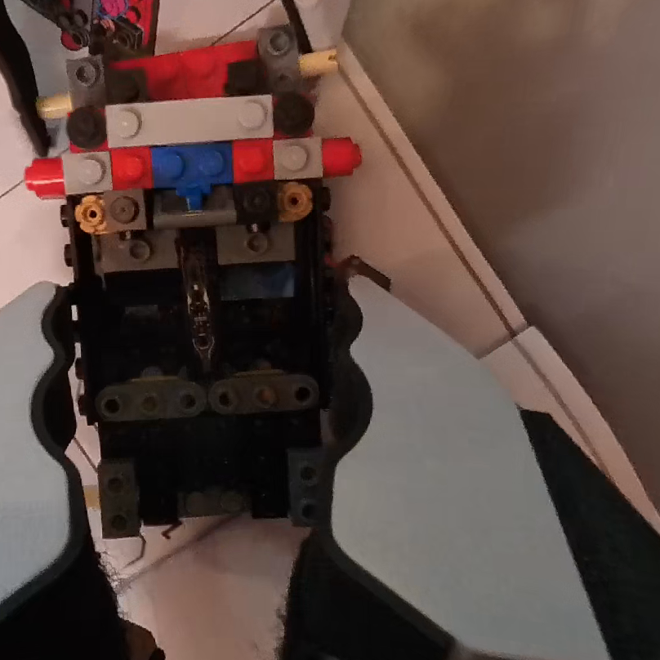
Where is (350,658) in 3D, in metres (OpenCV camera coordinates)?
(0.001, 0.037, 0.076)

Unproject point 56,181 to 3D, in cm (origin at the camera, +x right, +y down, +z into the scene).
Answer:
(-5.6, -3.0, 12.4)

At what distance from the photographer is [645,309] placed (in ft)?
0.565

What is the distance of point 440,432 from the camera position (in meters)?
0.093

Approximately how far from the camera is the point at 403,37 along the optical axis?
0.157 meters

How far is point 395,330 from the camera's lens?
11.2 centimetres

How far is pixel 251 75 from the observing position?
0.133 meters

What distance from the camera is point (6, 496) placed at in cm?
7.3

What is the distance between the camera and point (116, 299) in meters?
0.138

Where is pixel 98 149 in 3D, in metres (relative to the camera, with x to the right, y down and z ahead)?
(-0.047, -0.036, 0.123)

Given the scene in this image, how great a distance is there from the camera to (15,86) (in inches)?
4.65

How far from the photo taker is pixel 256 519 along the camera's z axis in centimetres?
14.6
